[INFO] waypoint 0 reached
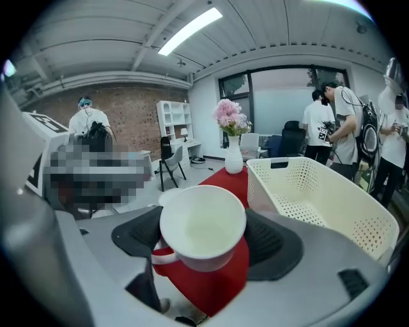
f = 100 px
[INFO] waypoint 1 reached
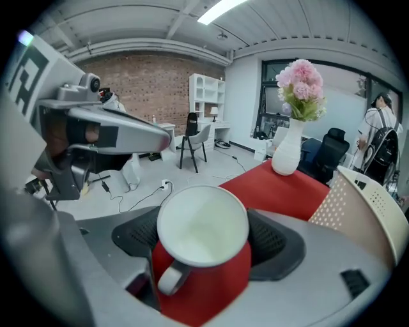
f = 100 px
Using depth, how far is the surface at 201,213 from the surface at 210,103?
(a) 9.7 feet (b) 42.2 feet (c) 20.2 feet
(a) 9.7 feet
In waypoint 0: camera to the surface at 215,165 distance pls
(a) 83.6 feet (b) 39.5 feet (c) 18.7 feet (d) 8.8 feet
(d) 8.8 feet
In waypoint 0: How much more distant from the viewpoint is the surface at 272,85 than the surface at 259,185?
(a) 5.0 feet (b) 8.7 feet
(a) 5.0 feet
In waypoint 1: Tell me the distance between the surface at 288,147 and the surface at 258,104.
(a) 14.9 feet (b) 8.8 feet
(b) 8.8 feet
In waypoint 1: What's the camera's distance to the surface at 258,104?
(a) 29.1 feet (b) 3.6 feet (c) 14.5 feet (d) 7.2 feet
(d) 7.2 feet
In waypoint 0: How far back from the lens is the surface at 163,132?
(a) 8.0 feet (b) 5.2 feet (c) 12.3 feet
(a) 8.0 feet
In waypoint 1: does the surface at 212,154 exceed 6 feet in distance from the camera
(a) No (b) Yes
(b) Yes
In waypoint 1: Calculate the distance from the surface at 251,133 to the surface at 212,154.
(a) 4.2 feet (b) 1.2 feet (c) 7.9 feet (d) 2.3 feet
(a) 4.2 feet
